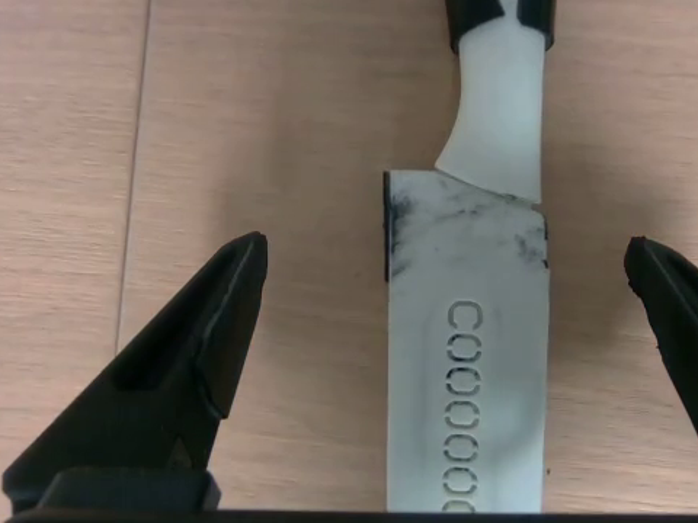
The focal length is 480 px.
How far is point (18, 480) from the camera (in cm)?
6.4
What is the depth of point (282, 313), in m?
0.14
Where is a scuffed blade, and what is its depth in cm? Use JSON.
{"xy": [467, 233], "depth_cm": 11.5}
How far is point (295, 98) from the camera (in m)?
0.13
